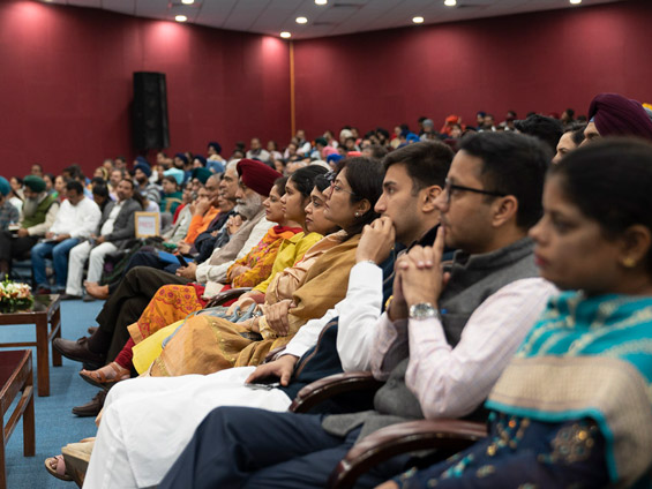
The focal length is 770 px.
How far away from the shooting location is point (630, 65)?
1477cm

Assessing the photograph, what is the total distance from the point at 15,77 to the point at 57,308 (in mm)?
9260

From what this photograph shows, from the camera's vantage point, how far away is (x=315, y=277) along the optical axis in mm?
2609

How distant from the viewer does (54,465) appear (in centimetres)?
245

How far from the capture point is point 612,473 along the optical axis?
1062 mm

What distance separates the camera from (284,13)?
1471 cm

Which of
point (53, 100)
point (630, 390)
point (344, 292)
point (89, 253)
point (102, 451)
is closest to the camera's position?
point (630, 390)

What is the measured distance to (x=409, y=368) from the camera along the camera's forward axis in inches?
61.0

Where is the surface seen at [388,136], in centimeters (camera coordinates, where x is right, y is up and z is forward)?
(110, 191, 1369)

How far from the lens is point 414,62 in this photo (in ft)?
54.0

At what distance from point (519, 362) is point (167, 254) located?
421 cm

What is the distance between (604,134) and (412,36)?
14407 mm

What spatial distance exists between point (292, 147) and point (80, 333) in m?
8.57

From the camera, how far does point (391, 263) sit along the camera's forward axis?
230cm

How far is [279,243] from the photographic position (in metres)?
3.61

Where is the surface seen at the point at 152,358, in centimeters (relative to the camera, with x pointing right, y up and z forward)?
(-69, -45, 306)

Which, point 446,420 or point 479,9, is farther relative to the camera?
point 479,9

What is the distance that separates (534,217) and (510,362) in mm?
430

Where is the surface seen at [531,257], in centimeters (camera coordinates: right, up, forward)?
(42, -3, 159)

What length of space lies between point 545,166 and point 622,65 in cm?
1456

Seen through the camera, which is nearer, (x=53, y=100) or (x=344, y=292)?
(x=344, y=292)

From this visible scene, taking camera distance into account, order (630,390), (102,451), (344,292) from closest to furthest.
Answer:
1. (630,390)
2. (102,451)
3. (344,292)

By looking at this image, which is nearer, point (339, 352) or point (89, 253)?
point (339, 352)
